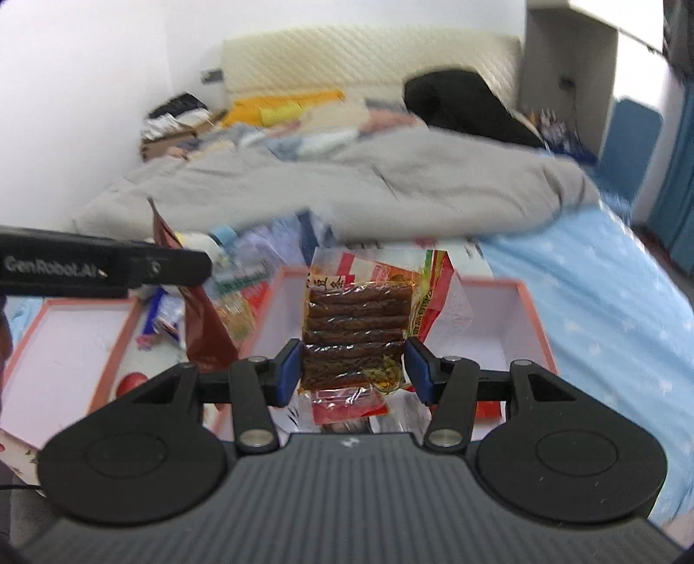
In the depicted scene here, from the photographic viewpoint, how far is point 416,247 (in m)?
0.637

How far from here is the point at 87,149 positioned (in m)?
1.100

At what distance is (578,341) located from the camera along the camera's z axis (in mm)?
422

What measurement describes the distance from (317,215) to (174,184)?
49.2 cm

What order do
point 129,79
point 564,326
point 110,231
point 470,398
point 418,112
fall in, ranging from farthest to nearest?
point 129,79 → point 418,112 → point 110,231 → point 564,326 → point 470,398

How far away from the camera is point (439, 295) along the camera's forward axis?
0.145m

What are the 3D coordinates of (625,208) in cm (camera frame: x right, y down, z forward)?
(133.4, -29.3, 112.6)

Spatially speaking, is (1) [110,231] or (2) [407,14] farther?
(2) [407,14]

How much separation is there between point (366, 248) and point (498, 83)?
64.28 inches

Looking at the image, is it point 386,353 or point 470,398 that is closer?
point 470,398

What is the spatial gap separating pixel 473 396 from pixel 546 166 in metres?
0.808

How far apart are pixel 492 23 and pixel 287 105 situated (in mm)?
1321

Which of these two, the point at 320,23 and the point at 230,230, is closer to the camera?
the point at 230,230

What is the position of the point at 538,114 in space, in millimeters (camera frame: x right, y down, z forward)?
(1176, -967, 1617)

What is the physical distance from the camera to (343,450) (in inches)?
2.08

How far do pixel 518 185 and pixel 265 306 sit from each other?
2.017ft

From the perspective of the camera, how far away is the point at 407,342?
130 mm

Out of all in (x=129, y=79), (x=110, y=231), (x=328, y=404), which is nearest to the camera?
(x=328, y=404)

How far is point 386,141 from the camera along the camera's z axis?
838mm

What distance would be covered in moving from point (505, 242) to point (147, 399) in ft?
2.281

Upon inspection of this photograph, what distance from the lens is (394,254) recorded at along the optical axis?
2.046ft

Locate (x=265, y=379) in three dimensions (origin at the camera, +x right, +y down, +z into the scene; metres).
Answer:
(-0.025, 0.033, 0.088)

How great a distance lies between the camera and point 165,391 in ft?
0.239
